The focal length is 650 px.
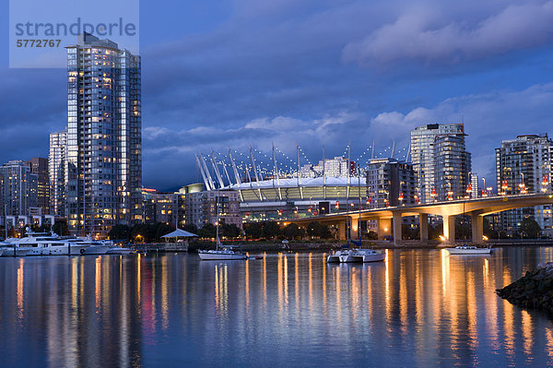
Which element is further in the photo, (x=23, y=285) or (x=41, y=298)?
(x=23, y=285)

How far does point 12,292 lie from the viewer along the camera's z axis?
156ft

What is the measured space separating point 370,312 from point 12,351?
18.1 metres

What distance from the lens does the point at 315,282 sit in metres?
53.6

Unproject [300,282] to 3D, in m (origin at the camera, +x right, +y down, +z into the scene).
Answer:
(2.02, 8.16, 53.59)

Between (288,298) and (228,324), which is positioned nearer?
(228,324)

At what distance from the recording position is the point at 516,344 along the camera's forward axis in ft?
83.2

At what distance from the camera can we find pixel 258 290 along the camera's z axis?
4659cm

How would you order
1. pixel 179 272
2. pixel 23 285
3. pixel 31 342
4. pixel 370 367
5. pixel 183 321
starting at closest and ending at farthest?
1. pixel 370 367
2. pixel 31 342
3. pixel 183 321
4. pixel 23 285
5. pixel 179 272

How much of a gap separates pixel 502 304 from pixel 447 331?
1041 cm

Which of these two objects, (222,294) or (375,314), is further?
(222,294)

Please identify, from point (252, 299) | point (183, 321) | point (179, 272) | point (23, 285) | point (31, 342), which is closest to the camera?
point (31, 342)

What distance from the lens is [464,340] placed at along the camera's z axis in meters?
26.1

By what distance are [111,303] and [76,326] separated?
30.3 feet

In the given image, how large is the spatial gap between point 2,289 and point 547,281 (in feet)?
130

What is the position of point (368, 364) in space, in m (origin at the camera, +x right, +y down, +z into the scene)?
(3.13, 6.16, 22.09)

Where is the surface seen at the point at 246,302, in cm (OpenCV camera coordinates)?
(-181, 718, 3912)

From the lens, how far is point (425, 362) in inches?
871

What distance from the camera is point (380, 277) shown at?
60.3 m

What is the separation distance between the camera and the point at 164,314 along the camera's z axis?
1330 inches

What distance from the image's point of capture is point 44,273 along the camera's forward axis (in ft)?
230

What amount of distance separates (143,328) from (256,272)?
38.0 m

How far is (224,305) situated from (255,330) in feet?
30.0
